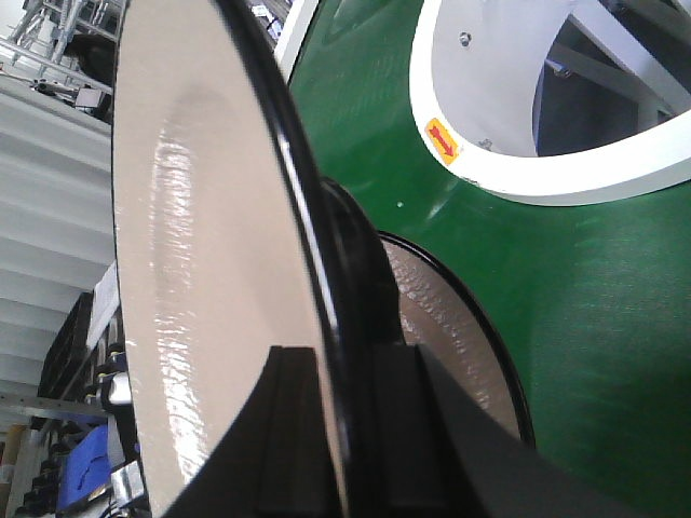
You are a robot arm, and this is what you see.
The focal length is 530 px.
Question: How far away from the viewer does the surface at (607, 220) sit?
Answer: 0.44 metres

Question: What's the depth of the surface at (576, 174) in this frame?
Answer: 0.44 metres

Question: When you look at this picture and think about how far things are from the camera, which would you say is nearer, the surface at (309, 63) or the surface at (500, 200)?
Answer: The surface at (500, 200)

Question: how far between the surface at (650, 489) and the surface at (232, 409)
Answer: 0.29 metres

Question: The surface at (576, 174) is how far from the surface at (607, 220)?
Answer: 0.05 metres

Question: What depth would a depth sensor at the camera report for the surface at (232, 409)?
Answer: 0.21 metres

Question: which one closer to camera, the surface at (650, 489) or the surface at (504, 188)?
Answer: The surface at (650, 489)

